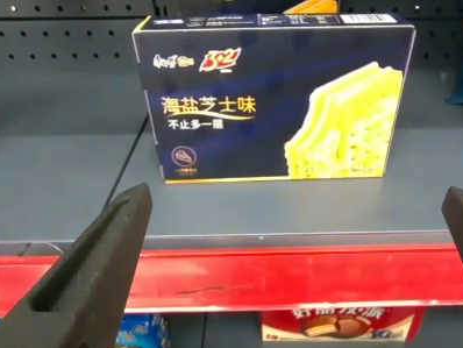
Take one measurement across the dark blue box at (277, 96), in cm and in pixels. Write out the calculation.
Actual size ~ 15.6 cm
Endpoints: (146, 100), (401, 93)
Apparent size = sqrt((401 - 146)**2 + (100 - 93)**2) = 255 px
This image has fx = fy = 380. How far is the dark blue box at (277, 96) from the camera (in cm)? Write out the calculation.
Distance = focal length * actual size / apparent size = 380 * 15.6 / 255 = 23.2 cm
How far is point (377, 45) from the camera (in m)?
0.215
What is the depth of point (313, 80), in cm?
22.7
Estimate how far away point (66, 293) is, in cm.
8.0
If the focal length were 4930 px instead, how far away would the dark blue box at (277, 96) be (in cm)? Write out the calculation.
Distance = focal length * actual size / apparent size = 4930 * 15.6 / 255 = 301.6 cm
